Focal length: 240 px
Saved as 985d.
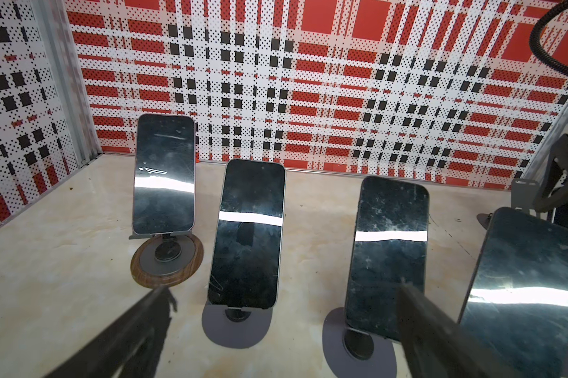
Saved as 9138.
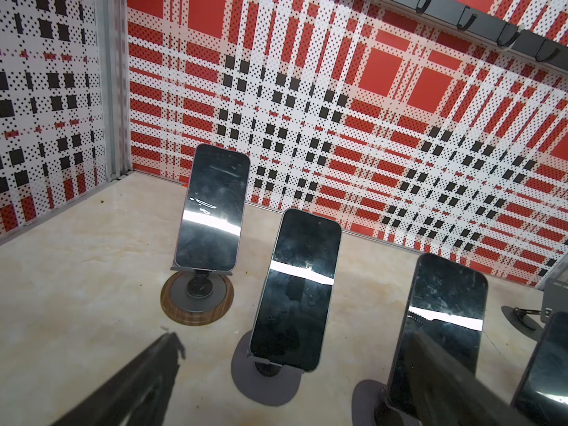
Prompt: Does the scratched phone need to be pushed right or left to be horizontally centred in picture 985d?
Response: right

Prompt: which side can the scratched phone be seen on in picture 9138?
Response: right

